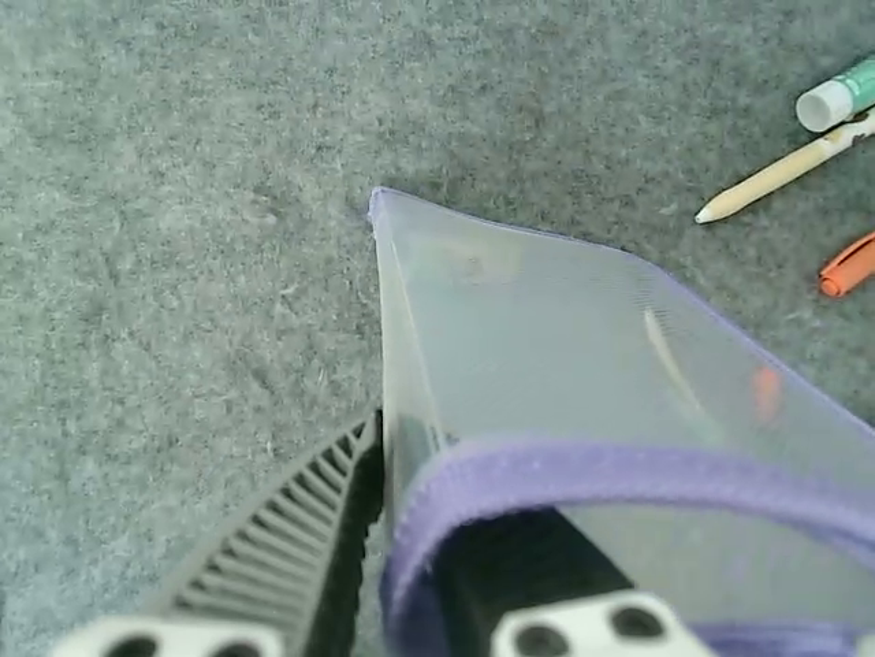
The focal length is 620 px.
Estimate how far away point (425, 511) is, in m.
0.10
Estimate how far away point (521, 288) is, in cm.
24.2
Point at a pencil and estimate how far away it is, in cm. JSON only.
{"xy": [779, 170], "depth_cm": 29.3}
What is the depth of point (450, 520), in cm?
9.3
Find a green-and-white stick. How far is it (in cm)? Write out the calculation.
Position in the image: (841, 96)
Edge pixels: (830, 78), (852, 117)
Apparent size = sqrt((852 - 830)^2 + (117 - 78)^2) = 45 px
Actual size ≈ 2.1 cm
Distance = focal length * actual size / apparent size = 620 * 2.1 / 45 = 28.9 cm
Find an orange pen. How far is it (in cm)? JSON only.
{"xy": [848, 264], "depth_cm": 29.7}
